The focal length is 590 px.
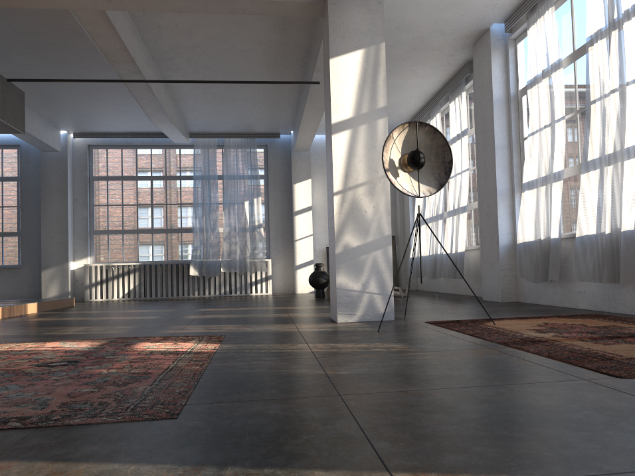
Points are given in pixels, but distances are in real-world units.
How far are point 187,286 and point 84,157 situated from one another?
401 cm

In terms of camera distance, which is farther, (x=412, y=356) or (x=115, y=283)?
(x=115, y=283)

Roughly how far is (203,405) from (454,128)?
934cm

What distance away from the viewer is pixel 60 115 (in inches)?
498

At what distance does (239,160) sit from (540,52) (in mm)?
8616

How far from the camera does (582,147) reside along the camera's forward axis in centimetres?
667

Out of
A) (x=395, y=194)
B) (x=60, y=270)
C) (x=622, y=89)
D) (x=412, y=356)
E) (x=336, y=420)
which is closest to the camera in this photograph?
(x=336, y=420)

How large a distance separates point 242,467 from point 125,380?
5.23 ft

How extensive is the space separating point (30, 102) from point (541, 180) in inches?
380

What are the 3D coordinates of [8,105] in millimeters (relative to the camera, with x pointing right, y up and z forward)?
(-4329, 1852, 8502)

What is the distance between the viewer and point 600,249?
5829mm

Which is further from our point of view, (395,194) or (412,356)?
(395,194)

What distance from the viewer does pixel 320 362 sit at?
3362 millimetres

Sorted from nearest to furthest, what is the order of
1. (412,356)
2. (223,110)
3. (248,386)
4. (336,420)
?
(336,420)
(248,386)
(412,356)
(223,110)

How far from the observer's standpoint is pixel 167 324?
20.8ft

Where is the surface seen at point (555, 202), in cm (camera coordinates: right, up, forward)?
(284, 42, 689)

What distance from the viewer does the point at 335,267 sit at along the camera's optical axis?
5.98 m

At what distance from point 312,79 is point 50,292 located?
28.2ft

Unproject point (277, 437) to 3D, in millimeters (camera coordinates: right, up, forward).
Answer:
(-126, -630, 1859)

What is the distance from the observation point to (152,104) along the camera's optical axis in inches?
406

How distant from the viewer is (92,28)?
7.16 meters

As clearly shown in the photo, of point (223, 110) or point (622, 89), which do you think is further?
point (223, 110)

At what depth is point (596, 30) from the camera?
6.12 metres
